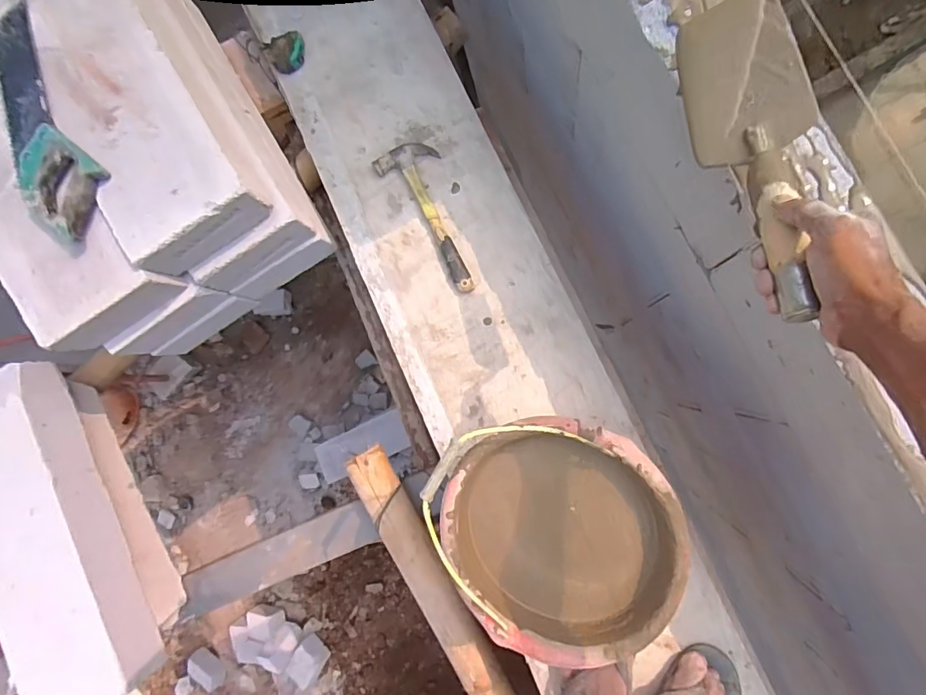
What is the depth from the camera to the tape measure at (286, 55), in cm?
88.7
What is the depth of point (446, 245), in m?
0.834
